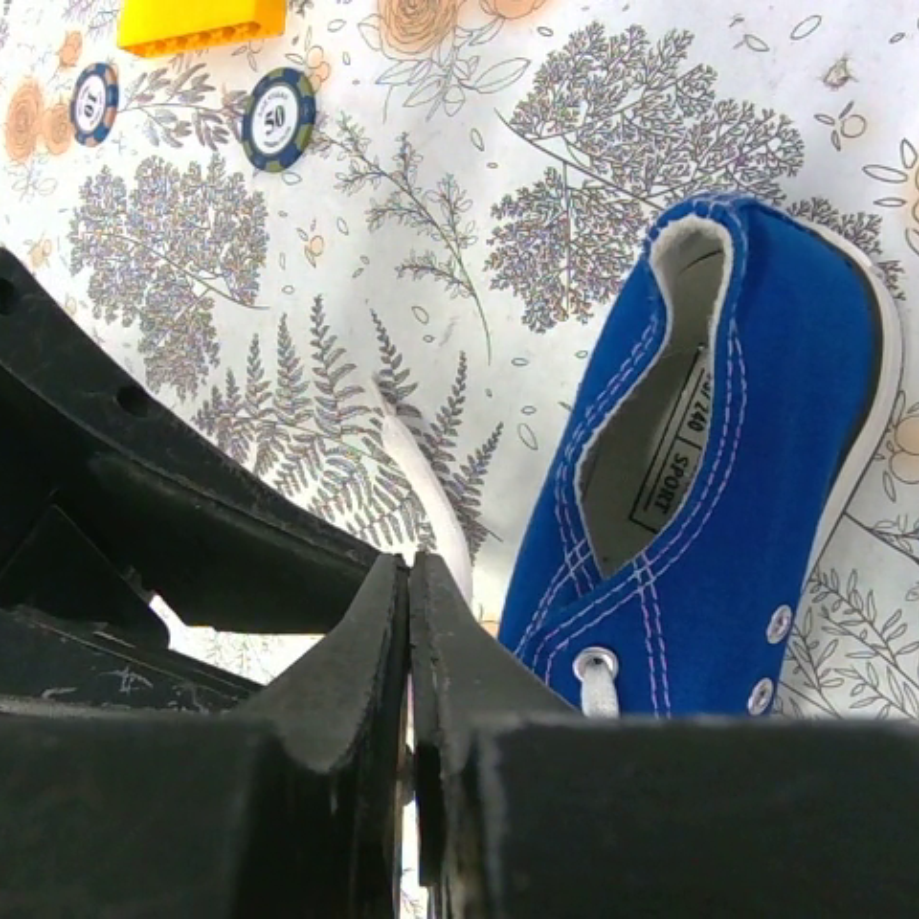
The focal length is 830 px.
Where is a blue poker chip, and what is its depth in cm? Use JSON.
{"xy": [280, 113], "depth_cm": 32.3}
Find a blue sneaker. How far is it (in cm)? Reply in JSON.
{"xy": [738, 391], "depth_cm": 15.6}
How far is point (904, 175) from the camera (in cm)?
19.5
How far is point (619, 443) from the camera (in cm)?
17.9
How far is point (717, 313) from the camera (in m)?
0.15
